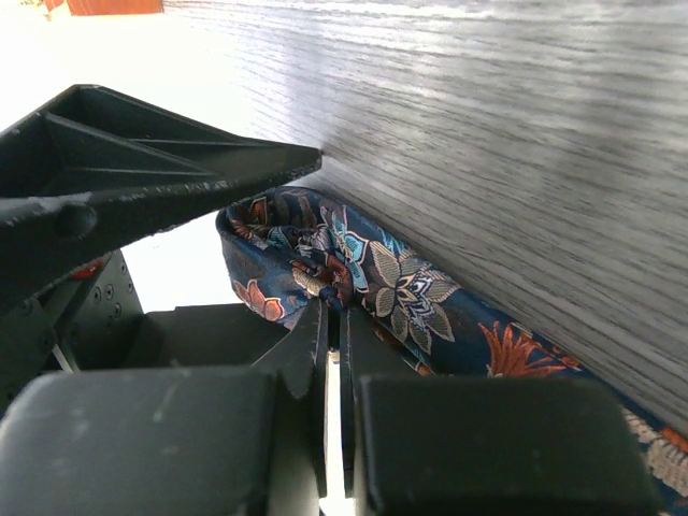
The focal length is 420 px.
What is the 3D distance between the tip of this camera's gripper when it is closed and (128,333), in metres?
0.091

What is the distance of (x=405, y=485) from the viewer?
0.033m

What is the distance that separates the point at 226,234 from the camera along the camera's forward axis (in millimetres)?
157

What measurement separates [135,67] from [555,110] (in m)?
0.377

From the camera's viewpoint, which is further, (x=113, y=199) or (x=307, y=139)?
(x=307, y=139)

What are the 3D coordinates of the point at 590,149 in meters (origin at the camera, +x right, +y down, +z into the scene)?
(0.043, -0.019, 0.073)

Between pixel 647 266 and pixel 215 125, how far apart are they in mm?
219

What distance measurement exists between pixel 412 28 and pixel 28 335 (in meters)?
0.128

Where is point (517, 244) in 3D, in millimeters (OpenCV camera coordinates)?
(38, -3, 92)

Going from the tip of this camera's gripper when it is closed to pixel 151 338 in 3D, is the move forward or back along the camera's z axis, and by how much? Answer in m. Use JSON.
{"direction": "forward", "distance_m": 0.029}

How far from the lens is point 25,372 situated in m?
0.112

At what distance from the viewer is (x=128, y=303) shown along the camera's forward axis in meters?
0.173

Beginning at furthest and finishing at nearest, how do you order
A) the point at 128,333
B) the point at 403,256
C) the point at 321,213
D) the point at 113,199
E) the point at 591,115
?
the point at 128,333 > the point at 321,213 > the point at 403,256 > the point at 113,199 > the point at 591,115

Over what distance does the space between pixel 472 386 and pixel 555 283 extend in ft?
0.206

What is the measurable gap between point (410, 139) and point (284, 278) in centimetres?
6.4

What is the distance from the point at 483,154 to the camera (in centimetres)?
9.2

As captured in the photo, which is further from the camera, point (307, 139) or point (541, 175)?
point (307, 139)

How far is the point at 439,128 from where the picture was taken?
0.100 meters

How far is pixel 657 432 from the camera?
3.1cm

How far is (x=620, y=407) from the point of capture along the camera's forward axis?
3.2 centimetres

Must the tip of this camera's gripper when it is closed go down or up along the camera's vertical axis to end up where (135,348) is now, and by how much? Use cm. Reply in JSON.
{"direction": "down", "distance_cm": 2.0}

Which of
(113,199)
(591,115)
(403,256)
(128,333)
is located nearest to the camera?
(591,115)

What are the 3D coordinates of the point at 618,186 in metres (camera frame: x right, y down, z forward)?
(0.046, -0.012, 0.071)

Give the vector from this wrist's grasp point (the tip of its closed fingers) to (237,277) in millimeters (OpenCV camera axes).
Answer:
(-38, -10, 11)

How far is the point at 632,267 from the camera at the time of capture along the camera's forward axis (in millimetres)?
73
